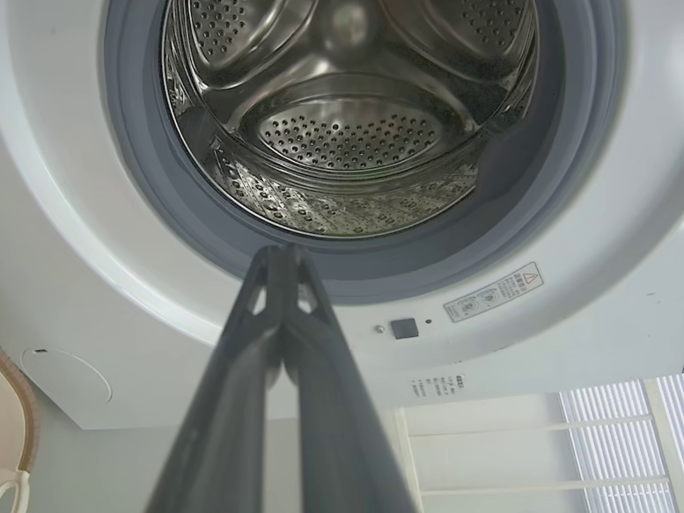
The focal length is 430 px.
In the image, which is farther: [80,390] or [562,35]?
[80,390]

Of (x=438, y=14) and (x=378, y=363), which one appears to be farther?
(x=438, y=14)

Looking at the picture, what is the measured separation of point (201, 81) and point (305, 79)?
0.163 meters

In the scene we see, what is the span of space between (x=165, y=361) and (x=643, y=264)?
1.431 ft

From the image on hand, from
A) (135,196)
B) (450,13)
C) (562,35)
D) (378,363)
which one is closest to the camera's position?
(562,35)

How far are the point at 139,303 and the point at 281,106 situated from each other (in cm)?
41.0

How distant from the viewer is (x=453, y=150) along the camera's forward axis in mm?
710

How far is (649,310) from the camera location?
374 millimetres

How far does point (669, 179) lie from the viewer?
1.036ft

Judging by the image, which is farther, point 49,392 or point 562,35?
point 49,392

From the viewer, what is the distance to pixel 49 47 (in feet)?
0.897

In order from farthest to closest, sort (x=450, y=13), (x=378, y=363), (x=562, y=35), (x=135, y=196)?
(x=450, y=13), (x=378, y=363), (x=135, y=196), (x=562, y=35)

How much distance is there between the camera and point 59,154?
0.325 m

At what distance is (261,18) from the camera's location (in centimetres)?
59.5

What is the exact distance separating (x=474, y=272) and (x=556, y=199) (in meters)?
0.087

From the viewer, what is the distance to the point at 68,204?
349 millimetres

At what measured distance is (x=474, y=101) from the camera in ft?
2.174

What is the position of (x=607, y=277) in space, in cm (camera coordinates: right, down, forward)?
(20.5, 1.6, 36.2)

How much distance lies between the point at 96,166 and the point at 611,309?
1.417 ft

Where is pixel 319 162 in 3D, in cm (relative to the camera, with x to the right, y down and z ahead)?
(-3.9, -16.0, 73.8)

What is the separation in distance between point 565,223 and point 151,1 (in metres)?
0.334

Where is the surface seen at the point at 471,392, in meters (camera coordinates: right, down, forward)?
(0.124, 0.132, 0.448)

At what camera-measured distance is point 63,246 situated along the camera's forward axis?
0.358 m
